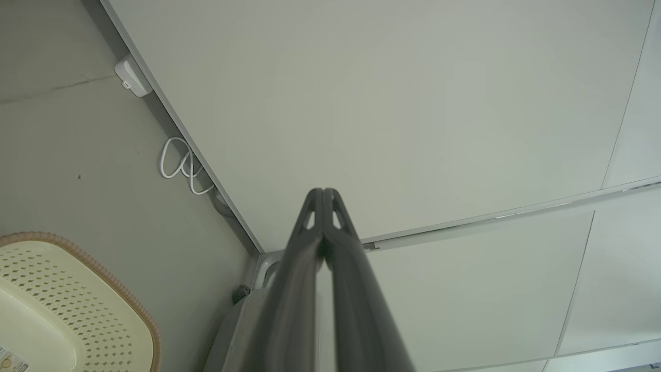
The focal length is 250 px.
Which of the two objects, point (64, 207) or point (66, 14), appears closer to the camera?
point (64, 207)

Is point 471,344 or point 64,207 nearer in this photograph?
point 64,207

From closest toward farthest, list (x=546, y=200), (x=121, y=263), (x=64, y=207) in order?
(x=64, y=207)
(x=121, y=263)
(x=546, y=200)

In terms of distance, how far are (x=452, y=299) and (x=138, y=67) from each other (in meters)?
1.321

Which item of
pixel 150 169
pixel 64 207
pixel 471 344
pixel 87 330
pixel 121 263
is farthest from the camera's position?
pixel 471 344

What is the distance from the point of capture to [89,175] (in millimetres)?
490

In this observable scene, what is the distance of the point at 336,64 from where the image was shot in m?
0.600

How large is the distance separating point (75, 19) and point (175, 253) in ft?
1.957

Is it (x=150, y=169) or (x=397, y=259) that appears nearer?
(x=150, y=169)

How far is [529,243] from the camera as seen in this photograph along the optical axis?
844mm

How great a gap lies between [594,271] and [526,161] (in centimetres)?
61.5

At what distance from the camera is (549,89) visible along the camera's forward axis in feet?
1.990

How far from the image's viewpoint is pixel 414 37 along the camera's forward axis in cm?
56.7

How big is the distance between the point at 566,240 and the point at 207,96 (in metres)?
1.214

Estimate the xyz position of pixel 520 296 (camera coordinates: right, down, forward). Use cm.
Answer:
(75.8, 47.6, 97.5)

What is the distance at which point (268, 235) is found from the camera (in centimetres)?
88.1

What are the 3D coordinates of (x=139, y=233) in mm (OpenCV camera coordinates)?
(-440, 128, 565)

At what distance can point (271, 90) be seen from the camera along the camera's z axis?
2.085ft

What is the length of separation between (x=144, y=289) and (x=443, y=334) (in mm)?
1188

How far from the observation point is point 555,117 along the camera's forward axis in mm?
639

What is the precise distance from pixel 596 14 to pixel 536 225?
1.961 ft

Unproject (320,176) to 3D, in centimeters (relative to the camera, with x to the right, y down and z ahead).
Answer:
(-3.0, -0.2, 75.5)

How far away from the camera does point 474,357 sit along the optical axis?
3.964 feet
